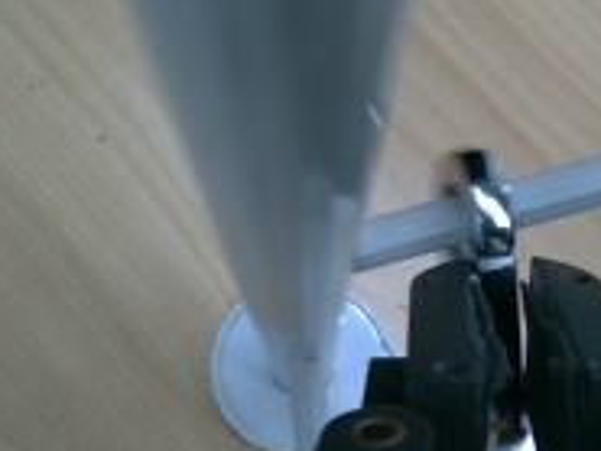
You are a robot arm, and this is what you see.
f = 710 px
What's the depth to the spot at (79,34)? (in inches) It's about 11.5 in away.
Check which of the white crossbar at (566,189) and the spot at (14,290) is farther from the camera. Looks like the spot at (14,290).
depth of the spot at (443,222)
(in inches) Estimated at 3.6 in.
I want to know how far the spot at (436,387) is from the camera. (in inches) Its depth is about 2.9 in.
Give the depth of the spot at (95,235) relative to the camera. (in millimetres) I'd estimate 265 mm.
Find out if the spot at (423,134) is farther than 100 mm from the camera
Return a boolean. true
